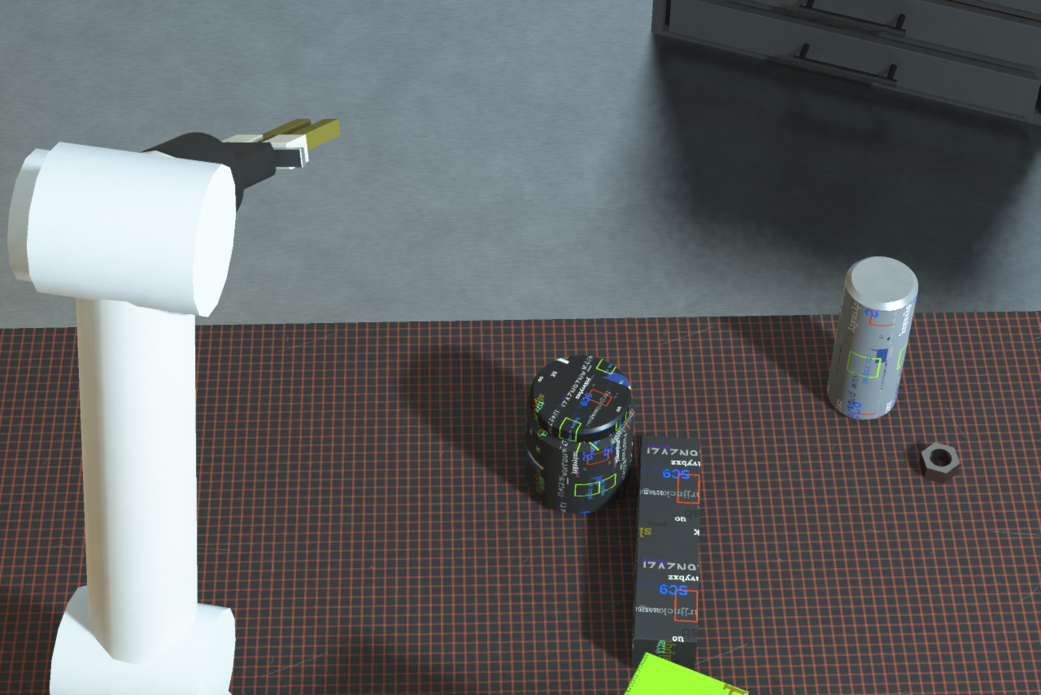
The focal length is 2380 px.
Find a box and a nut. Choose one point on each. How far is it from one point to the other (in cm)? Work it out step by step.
Box: at (667, 551), depth ~ 168.3 cm
Nut: at (940, 455), depth ~ 178.1 cm
Offset across the image ~ 22.0 cm
Depth offset = 178.1 - 168.3 = 9.8 cm
Distance = sqrt(offset across the image**2 + depth offset**2) = sqrt(22.0**2 + 9.8**2) = 24.1 cm
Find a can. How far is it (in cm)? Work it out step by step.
Position in the image: (872, 337)
Opposite edges: (837, 331), (906, 345)
Apparent span = sqrt((906 - 837)**2 + (345 - 331)**2) = 70 px
Real span ~ 5.2 cm
Depth = focal length * real span / apparent span = 2380 * 5.2 / 70 = 176.8 cm
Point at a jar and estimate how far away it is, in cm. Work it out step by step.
Position in the image: (579, 434)
Opposite edges: (579, 355), (579, 513)
Apparent span = 513 - 355 = 158 px
Real span ~ 11.7 cm
Depth = focal length * real span / apparent span = 2380 * 11.7 / 158 = 176.2 cm
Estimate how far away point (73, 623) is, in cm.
148.7
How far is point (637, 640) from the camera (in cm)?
163.7
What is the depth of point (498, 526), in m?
1.74
